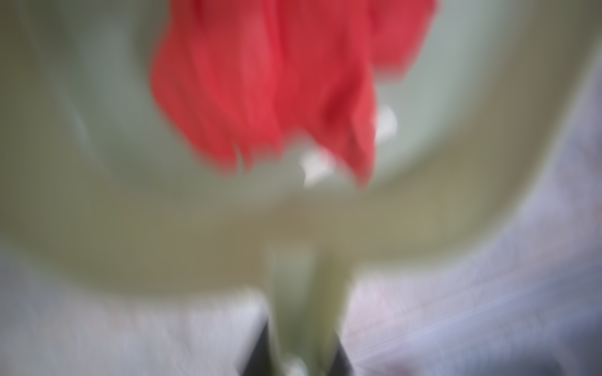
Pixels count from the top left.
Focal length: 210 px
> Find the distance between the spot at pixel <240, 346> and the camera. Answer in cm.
~13.3 centimetres
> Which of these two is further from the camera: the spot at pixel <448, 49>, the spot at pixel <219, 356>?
the spot at pixel <219, 356>
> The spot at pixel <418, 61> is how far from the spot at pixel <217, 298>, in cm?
~10.0 centimetres
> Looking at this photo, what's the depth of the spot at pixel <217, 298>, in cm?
~8.0 centimetres
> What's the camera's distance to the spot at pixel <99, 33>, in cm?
~5.4 centimetres
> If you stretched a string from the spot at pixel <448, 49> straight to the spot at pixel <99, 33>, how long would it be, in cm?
~9.6 centimetres
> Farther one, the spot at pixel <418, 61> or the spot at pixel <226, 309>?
the spot at pixel <226, 309>
